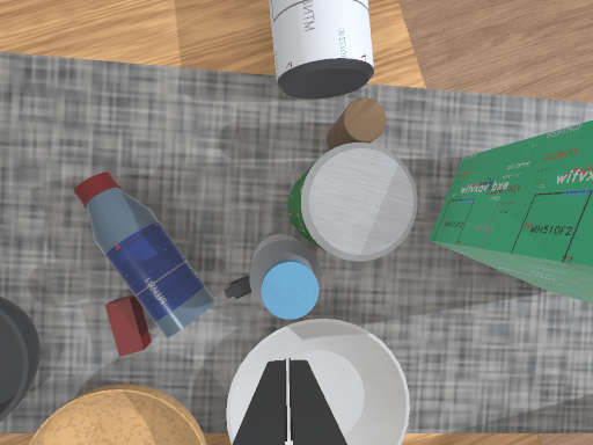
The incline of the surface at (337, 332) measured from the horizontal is 36°.
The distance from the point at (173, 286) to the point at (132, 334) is 6.2 cm.
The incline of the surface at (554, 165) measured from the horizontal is 90°.
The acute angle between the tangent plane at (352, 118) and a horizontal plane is 0°.
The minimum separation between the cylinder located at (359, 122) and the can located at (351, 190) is 1.2 cm.
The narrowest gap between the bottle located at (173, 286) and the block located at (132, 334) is 0.8 cm.
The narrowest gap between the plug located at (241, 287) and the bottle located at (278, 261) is 0.6 cm.
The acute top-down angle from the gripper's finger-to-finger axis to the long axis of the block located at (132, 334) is 77°.
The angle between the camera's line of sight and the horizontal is 85°.
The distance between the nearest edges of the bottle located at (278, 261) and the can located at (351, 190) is 0.5 cm.
